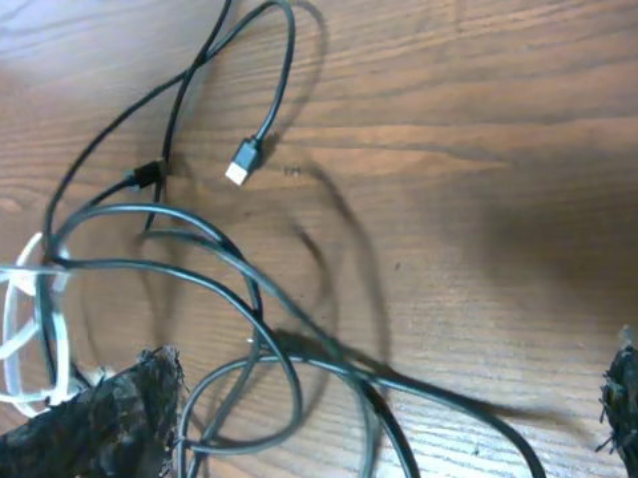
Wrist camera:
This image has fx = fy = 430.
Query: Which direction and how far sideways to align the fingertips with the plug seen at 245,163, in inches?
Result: Left 3.4 inches
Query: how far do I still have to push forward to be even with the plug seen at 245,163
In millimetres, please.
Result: 195 millimetres
